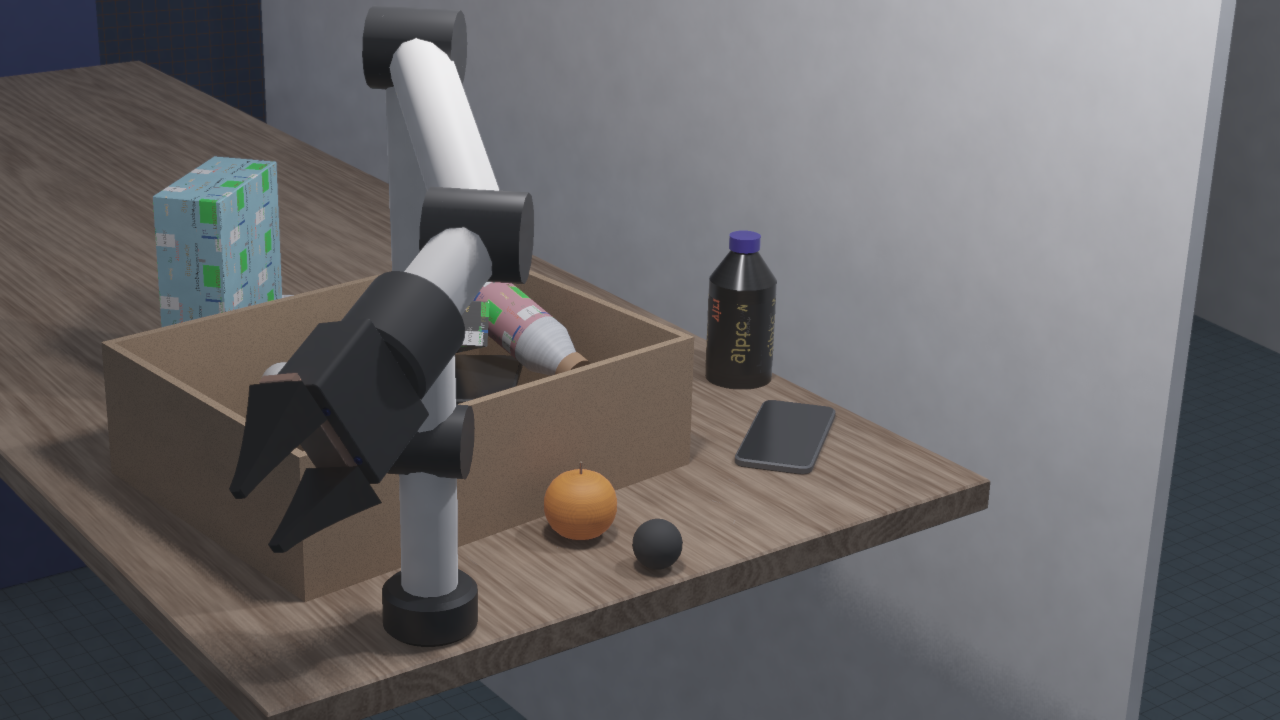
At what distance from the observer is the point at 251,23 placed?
13.594ft

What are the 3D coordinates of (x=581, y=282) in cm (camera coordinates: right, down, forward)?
(-6.5, -8.6, 219.3)

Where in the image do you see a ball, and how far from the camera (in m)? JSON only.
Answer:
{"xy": [657, 544], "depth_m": 1.540}

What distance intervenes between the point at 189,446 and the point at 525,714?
4.859 feet

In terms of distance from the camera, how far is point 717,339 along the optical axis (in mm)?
1906

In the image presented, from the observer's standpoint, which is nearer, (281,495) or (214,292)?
(281,495)

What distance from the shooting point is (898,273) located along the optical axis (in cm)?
210.8

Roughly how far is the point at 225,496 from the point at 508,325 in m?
0.313

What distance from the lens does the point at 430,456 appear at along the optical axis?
1.389m

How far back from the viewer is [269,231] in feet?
6.163

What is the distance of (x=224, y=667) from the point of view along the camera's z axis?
1407 millimetres

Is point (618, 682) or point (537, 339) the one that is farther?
point (618, 682)

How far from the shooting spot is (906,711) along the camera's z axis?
224.3 centimetres

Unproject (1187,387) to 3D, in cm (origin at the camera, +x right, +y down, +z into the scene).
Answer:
(118.4, 5.9, 428.6)

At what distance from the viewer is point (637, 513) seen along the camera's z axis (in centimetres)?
165.5

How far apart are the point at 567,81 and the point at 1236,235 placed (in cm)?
248.9

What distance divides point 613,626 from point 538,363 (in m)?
0.300

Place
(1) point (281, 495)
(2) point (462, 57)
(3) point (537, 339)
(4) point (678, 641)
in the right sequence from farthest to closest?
(4) point (678, 641)
(3) point (537, 339)
(1) point (281, 495)
(2) point (462, 57)
